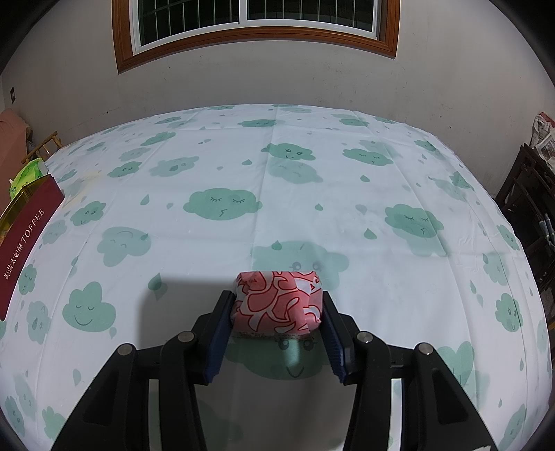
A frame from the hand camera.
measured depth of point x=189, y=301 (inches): 5
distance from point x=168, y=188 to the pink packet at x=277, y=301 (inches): 7
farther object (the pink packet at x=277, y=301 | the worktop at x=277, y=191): worktop
